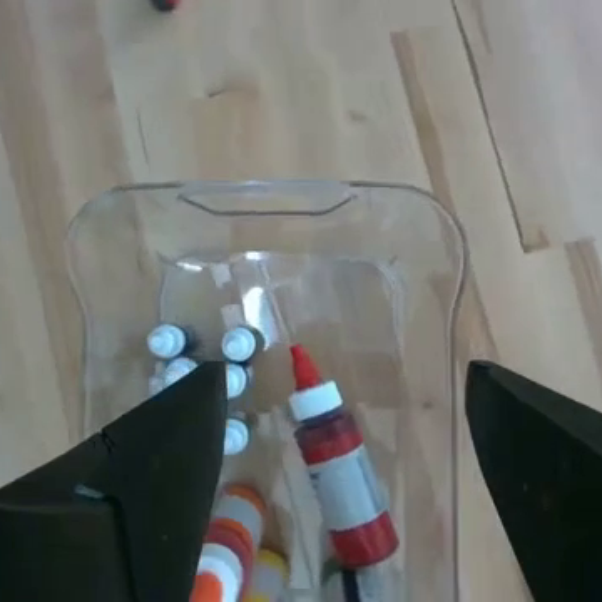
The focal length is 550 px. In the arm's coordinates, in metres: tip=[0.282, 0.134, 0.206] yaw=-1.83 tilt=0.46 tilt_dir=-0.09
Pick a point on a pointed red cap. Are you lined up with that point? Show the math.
Pointed red cap: at (306, 377)
Where the gripper would land: (354, 364)
Error right in the image ≈ -0.026 m
Error up in the image ≈ -0.007 m
Image right, in the arm's axes = (cos(yaw), sin(yaw)) = (cos(-1.83), sin(-1.83)) = (-0.256, -0.967)
Image up, in the arm's axes = (-sin(yaw), cos(yaw)) = (0.967, -0.256)
Move = error right * image right + error up * image up = -0.026 * (-0.256, -0.967) + (-0.007) * (0.967, -0.256) = (0.000, 0.027) m
Goal = tip + move = (0.282, 0.134) + (0.000, 0.027) = (0.282, 0.161) m
Distance to move = sqrt(0.000^2 + 0.027^2) = 0.027 m
Lined up (within 0.02 m)? 0.027 >= 0.02, so no
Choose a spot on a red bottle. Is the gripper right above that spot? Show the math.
Red bottle: at (330, 440)
Where the gripper would land: (354, 364)
Error right in the image ≈ -0.013 m
Error up in the image ≈ -0.040 m
Image right, in the arm's axes = (cos(yaw), sin(yaw)) = (cos(-1.83), sin(-1.83)) = (-0.256, -0.967)
Image up, in the arm's axes = (-sin(yaw), cos(yaw)) = (0.967, -0.256)
Move = error right * image right + error up * image up = -0.013 * (-0.256, -0.967) + (-0.040) * (0.967, -0.256) = (-0.035, 0.023) m
Goal = tip + move = (0.282, 0.134) + (-0.035, 0.023) = (0.247, 0.157) m
Distance to move = sqrt((-0.035)^2 + 0.023^2) = 0.042 m
Lined up (within 0.02 m)? 0.042 >= 0.02, so no
